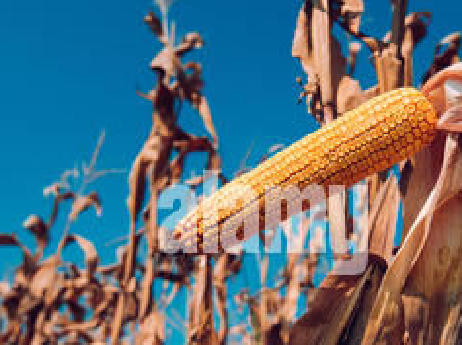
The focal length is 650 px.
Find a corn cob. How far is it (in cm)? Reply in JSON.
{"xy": [314, 166], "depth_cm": 45.6}
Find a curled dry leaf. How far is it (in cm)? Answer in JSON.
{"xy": [429, 271], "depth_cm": 46.2}
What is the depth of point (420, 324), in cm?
45.4
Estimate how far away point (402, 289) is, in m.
0.461
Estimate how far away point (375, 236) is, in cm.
52.1
